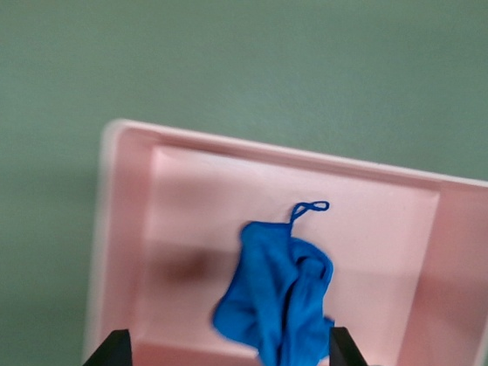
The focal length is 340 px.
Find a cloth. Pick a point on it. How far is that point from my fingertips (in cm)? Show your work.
Where the fingertips would meet: at (230, 334), depth ≈ 16.4 cm
Cloth: at (269, 310), depth ≈ 29.8 cm
Forward = object depth - fingertip depth = 29.8 - 16.4 = 13.4 cm
Right of the fingertips ≈ 2.6 cm
Down from the fingertips ≈ 2.8 cm
Total distance = √(forward² + right² + down²) = √(13.4² + 2.6² + 2.8²) = 13.9 cm
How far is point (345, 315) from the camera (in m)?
0.38
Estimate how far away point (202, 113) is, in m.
0.33
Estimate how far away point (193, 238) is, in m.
0.35
